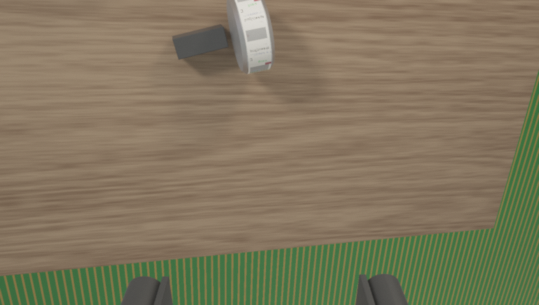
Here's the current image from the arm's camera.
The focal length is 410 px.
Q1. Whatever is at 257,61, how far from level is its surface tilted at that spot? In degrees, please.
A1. approx. 36 deg

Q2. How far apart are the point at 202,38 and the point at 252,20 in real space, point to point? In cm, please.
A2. approx. 7 cm

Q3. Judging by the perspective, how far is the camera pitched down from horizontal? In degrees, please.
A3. approx. 64 deg

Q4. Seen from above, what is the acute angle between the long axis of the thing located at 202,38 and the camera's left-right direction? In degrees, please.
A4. approx. 12 deg

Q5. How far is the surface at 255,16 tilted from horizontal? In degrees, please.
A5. approx. 29 deg

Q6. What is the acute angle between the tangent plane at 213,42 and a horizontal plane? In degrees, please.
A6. approx. 0 deg

